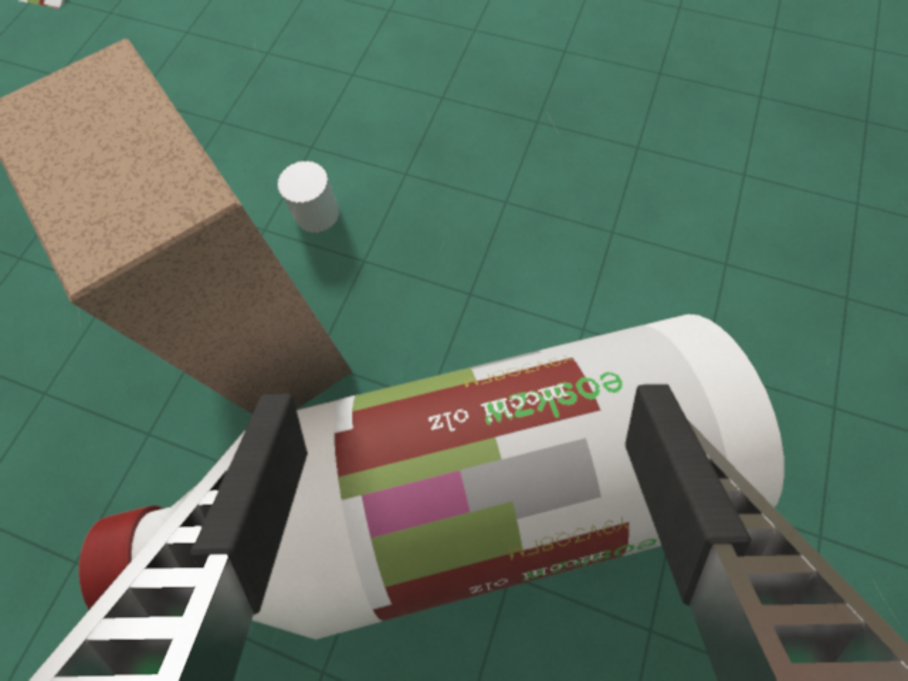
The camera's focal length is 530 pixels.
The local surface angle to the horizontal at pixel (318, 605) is 47°.
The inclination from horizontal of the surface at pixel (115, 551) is 10°.
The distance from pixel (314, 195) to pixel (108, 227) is 11.6 cm.
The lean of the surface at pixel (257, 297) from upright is 0°.
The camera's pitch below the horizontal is 69°.
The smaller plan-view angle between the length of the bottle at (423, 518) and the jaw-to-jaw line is 13°.
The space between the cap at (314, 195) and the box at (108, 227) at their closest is 2.0 cm.
